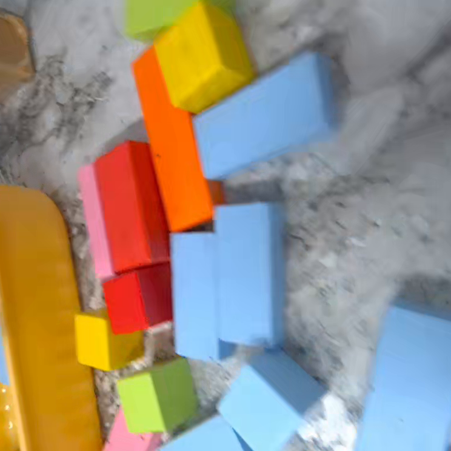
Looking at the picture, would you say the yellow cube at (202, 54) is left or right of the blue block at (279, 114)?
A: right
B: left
B

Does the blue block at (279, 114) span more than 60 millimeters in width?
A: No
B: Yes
A

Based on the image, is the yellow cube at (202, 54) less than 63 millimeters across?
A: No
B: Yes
B

